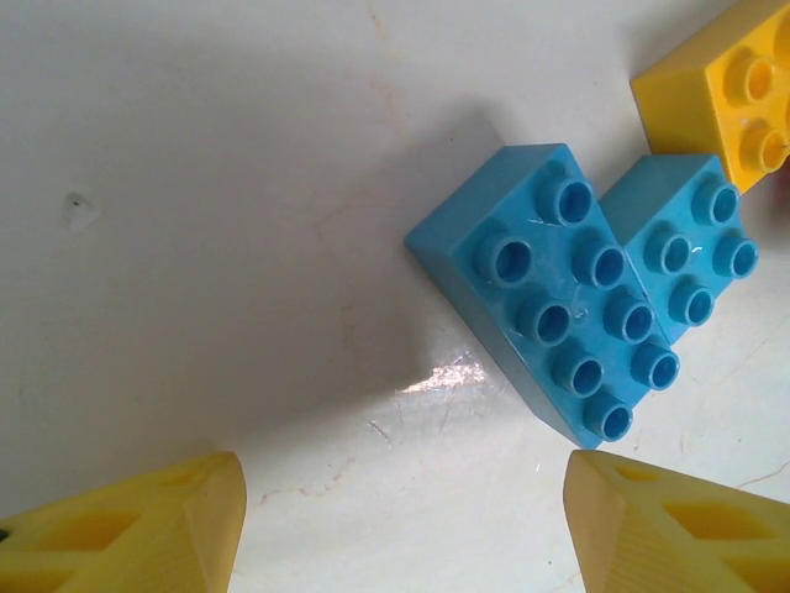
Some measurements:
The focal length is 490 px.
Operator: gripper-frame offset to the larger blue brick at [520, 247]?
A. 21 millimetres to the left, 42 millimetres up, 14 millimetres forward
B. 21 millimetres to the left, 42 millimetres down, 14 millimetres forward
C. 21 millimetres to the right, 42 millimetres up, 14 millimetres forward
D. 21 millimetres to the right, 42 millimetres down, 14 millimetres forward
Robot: C
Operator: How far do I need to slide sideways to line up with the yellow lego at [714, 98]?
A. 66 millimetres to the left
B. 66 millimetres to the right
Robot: B
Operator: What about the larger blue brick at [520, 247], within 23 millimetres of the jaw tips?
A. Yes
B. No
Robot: B
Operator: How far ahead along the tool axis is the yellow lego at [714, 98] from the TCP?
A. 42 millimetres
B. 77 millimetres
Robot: A
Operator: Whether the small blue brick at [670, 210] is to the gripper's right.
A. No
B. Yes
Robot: B
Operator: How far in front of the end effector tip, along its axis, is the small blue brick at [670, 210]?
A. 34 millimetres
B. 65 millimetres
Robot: A
